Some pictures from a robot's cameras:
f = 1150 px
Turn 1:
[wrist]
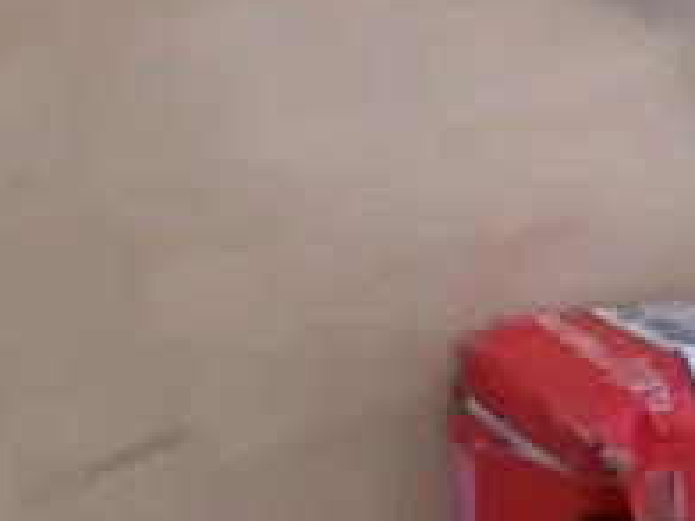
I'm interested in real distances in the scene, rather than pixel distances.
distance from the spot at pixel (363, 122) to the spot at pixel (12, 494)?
5.5 cm.

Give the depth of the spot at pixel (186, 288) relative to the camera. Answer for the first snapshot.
12.9 cm.

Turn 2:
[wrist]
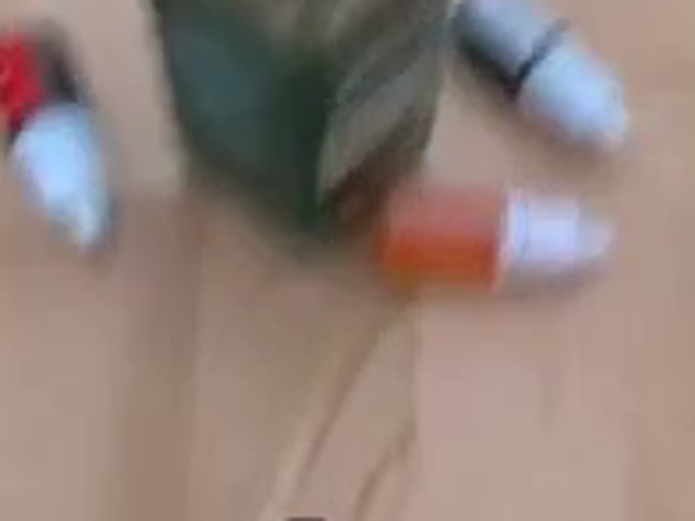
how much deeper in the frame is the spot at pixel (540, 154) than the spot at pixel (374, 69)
6.6 cm.

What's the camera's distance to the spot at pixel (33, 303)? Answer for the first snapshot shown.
12.5 cm.

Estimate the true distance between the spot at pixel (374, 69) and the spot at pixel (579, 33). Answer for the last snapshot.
10.2 cm.

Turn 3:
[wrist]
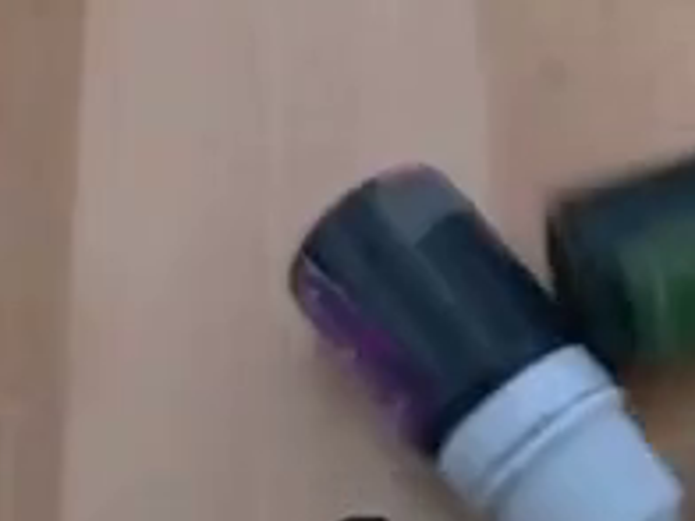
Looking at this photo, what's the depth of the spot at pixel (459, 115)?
13.3 cm.

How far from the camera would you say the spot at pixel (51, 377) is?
12.3 cm.

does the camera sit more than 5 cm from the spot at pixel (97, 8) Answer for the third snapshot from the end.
Yes.

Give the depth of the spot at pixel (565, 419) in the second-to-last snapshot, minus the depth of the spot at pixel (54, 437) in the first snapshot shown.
11.6 cm.

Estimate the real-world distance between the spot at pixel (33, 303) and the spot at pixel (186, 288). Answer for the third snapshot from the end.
1.5 cm.

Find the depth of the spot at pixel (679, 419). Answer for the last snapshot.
11.4 cm.

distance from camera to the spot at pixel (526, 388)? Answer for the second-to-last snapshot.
24.6 cm.

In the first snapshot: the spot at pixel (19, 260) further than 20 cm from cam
No.

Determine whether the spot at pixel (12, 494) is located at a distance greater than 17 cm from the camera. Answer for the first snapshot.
No.

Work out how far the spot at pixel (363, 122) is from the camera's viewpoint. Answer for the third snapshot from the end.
13.1 cm.

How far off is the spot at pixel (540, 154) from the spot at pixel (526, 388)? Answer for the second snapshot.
6.0 cm.

